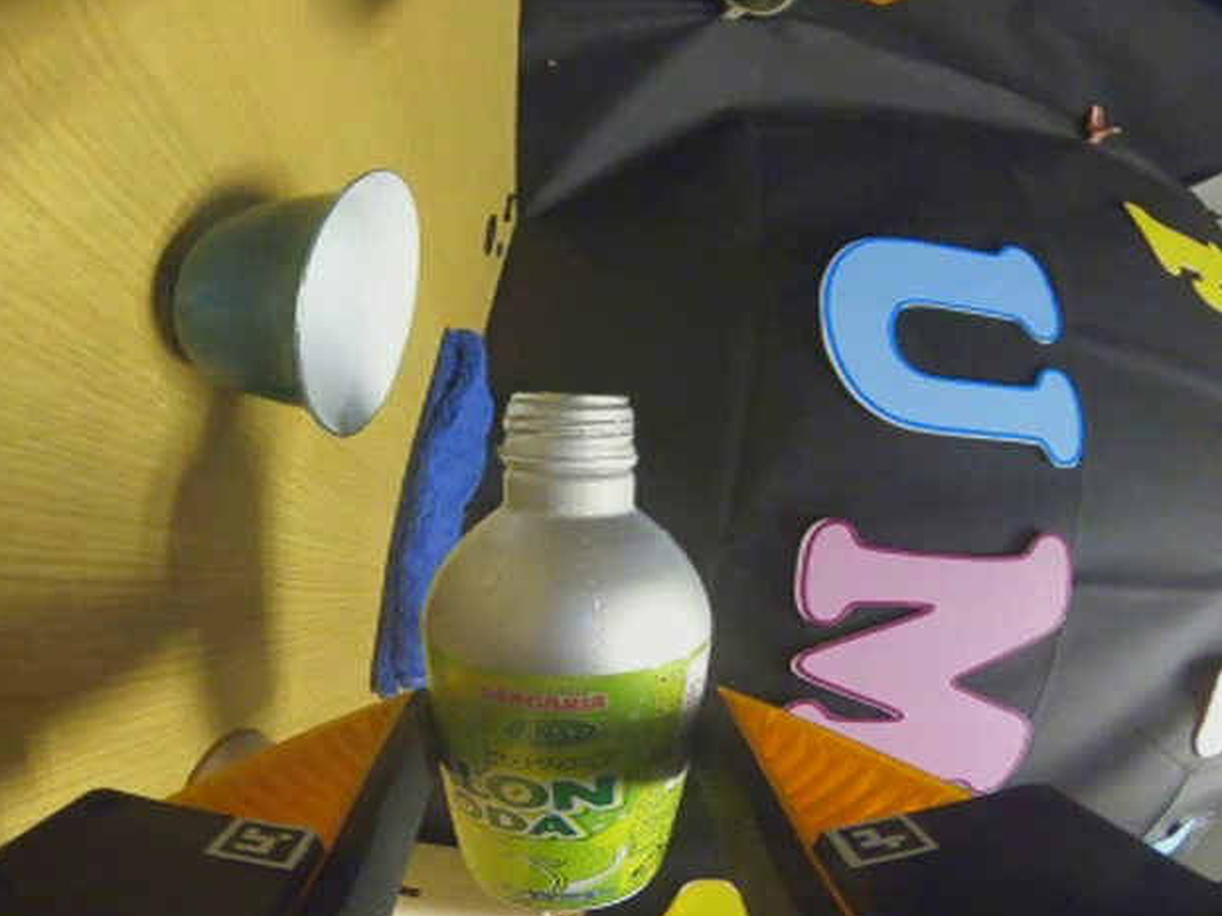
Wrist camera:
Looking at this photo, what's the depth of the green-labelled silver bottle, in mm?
113
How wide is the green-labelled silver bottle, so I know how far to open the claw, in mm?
56
